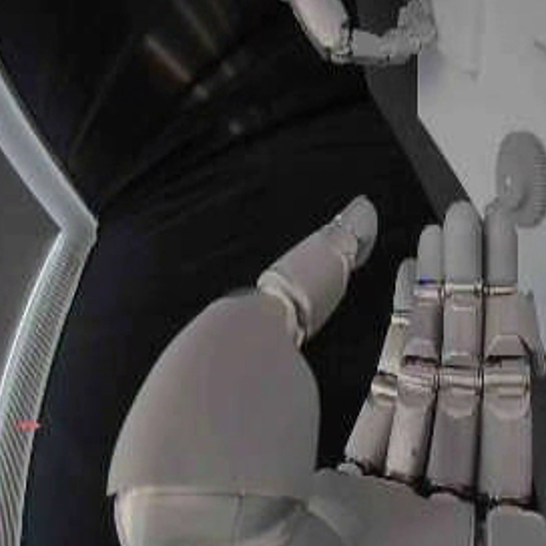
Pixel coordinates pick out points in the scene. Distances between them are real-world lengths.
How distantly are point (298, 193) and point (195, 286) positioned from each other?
0.49 metres

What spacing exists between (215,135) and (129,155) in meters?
0.57

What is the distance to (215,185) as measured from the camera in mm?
1328

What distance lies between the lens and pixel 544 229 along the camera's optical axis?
0.439ft

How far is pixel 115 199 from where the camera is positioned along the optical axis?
67.88 inches

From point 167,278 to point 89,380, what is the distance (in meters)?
0.52

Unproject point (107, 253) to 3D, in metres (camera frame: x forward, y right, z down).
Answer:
(1.489, -0.995, -0.111)

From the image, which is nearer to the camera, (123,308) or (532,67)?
(532,67)

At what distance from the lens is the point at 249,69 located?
1.21 metres

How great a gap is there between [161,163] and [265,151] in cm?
68.7

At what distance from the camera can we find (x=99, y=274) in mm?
1418

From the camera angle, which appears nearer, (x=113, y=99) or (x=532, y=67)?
(x=532, y=67)

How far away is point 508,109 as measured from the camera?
150mm

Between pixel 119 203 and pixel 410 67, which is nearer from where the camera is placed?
pixel 410 67

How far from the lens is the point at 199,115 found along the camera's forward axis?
1368mm

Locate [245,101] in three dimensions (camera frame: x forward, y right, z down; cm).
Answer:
(130.9, -16.0, -70.2)

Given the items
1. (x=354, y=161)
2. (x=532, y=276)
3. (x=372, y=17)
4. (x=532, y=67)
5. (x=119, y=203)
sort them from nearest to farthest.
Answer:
(x=532, y=67), (x=532, y=276), (x=372, y=17), (x=354, y=161), (x=119, y=203)

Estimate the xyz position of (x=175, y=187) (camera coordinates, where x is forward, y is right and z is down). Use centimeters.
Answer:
(150.4, -56.3, -39.3)

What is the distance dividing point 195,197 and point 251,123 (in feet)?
1.39

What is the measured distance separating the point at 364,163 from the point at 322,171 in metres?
0.17

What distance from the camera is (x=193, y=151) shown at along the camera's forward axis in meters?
1.50

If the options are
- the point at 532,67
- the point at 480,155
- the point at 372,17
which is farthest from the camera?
the point at 372,17

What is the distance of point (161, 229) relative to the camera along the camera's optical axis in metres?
1.34
